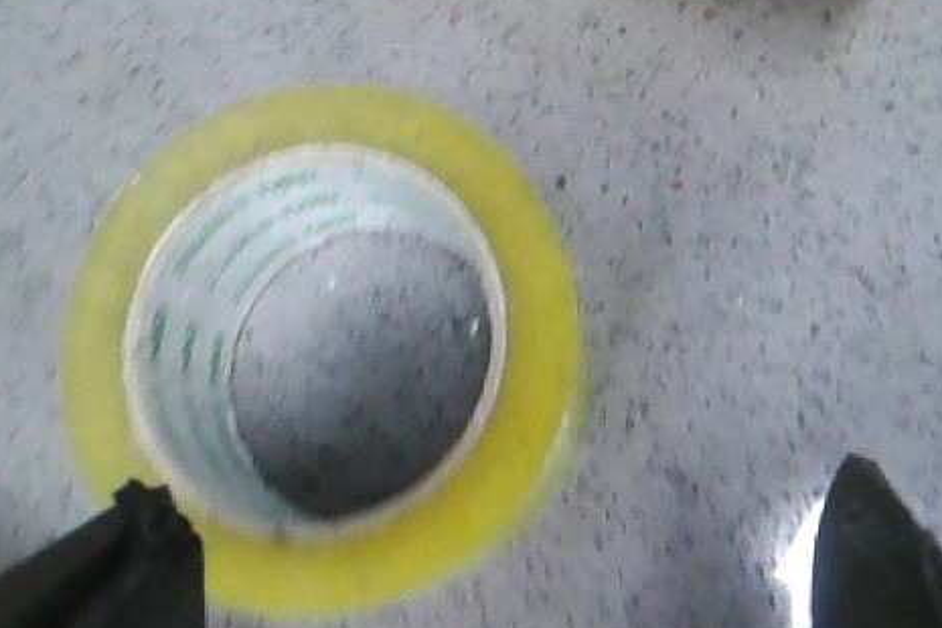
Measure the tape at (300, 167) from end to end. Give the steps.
True size: about 11.2 cm
Endpoints: (270, 96), (372, 607)
Size in pixels = sqrt((372 - 270)^2 + (607 - 96)^2) = 521 px
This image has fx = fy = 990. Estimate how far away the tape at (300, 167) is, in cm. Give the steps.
Depth = focal length * true size / size in pixels = 990 * 11.2 / 521 = 21.3 cm
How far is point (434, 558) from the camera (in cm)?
19.5
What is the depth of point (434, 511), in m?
0.196
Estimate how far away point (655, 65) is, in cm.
26.0
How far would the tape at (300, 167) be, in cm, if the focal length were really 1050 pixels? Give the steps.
Depth = focal length * true size / size in pixels = 1050 * 11.2 / 521 = 22.6 cm
